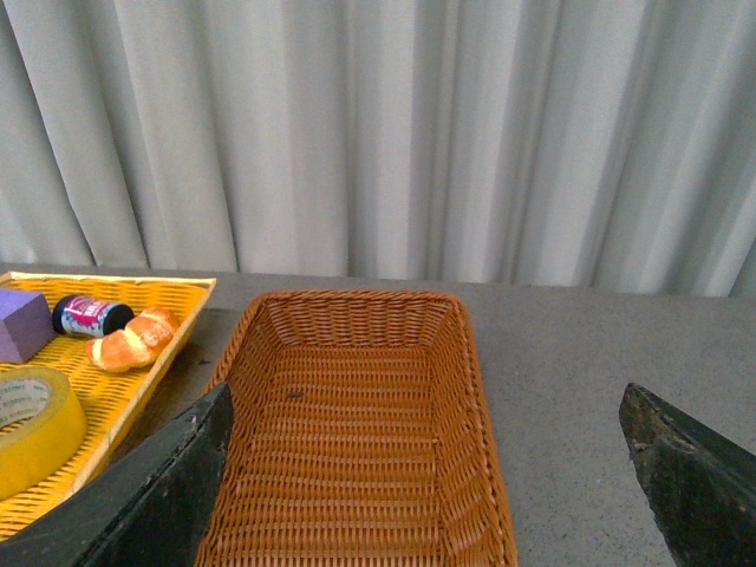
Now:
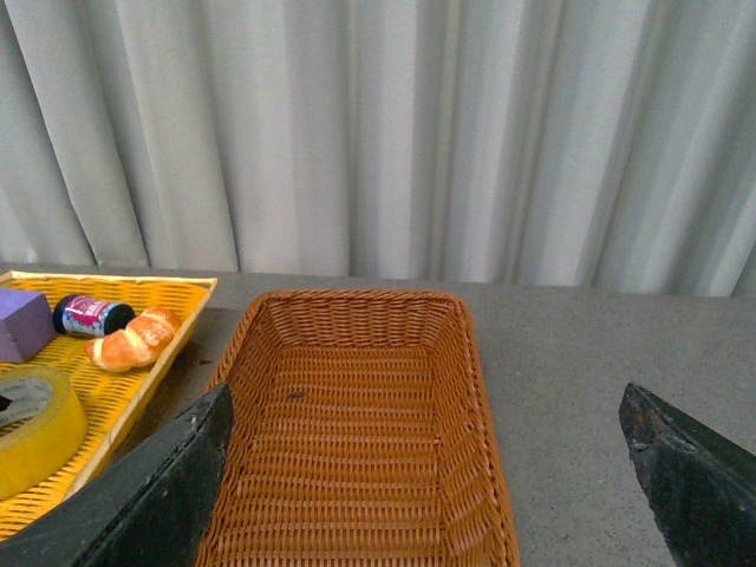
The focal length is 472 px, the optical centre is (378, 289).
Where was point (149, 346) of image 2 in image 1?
[148, 346]
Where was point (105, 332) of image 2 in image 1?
[104, 332]
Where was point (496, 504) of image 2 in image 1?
[494, 503]
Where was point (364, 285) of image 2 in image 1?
[362, 285]
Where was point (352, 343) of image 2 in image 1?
[351, 343]
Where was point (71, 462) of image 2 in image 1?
[70, 462]
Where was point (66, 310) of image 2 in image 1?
[65, 310]
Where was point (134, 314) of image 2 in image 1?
[133, 315]
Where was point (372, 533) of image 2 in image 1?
[371, 532]
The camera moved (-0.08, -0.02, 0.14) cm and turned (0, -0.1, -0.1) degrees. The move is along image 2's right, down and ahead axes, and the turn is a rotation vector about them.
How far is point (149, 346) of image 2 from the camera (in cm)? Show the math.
Same point in image 1: (148, 346)
Lens distortion: small
With the camera's turn undone = (148, 346) rotated by (0, 0.1, 0.1) degrees = (149, 346)
Disparity in x = 149 − 149 = 0 px, too small to triangulate
Depth by eye ≈ 49.6 cm
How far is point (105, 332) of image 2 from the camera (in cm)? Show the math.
Same point in image 1: (104, 332)
Lens distortion: small
With the camera's turn undone = (104, 332) rotated by (0, 0.1, 0.1) degrees = (105, 331)
Disparity in y = 331 − 332 = -1 px, too small to triangulate
Depth by eye ≈ 53.3 cm
